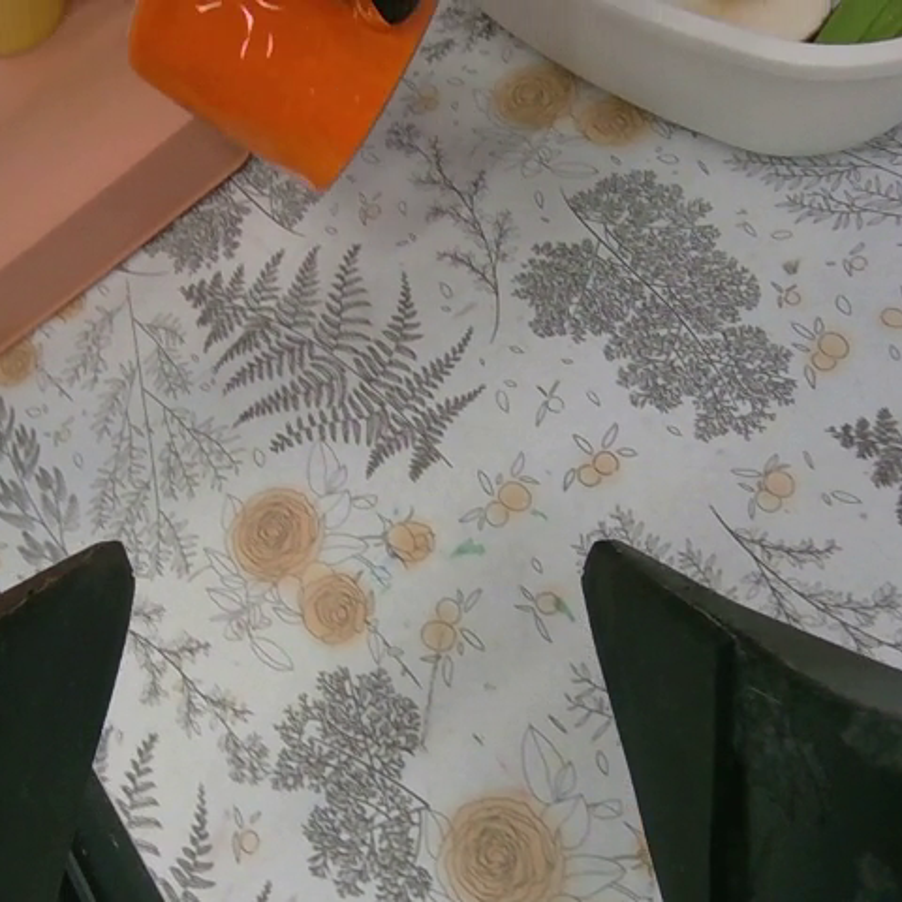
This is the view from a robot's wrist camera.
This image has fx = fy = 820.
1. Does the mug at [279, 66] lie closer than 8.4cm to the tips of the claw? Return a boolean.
false
